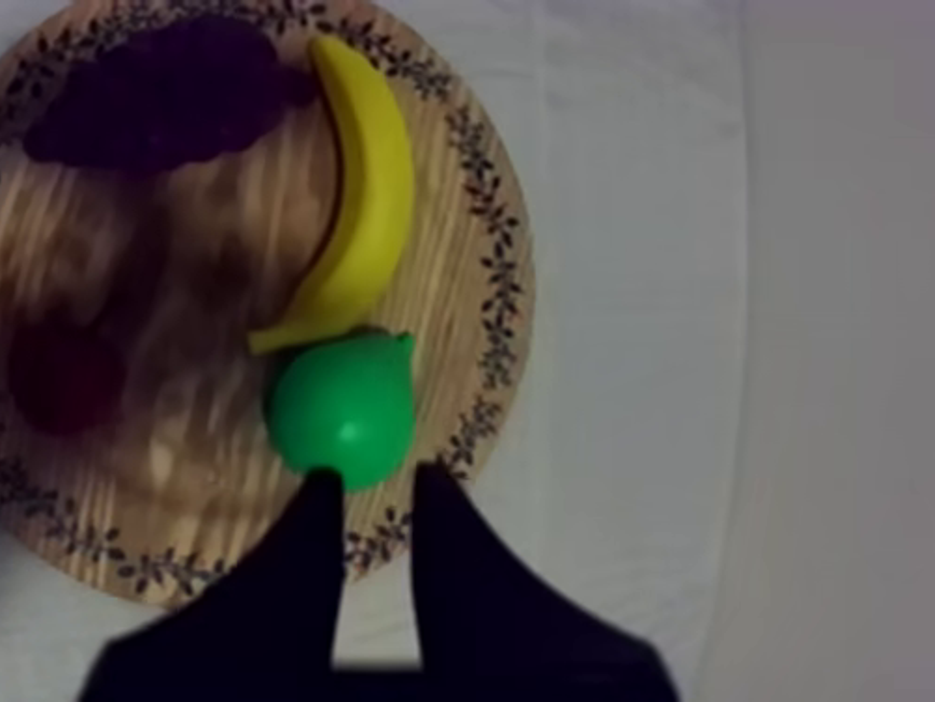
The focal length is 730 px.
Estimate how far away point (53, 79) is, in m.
0.27
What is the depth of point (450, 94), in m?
0.35
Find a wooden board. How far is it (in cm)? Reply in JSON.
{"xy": [144, 501], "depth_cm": 30.9}
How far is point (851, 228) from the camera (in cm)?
42.5
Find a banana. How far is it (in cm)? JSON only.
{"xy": [344, 284], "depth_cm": 31.3}
